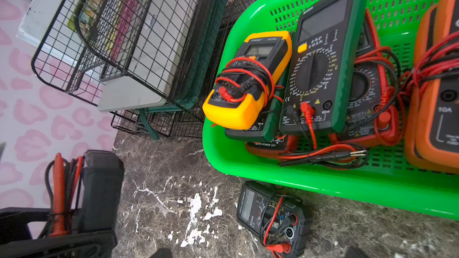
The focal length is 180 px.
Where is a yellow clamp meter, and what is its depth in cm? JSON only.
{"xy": [242, 92], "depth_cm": 19.7}
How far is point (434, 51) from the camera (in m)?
0.154
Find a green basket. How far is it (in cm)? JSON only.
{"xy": [399, 6], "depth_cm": 23.5}
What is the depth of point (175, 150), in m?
0.465
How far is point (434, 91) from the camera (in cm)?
14.8
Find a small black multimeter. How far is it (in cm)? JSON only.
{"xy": [330, 22], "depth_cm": 21.7}
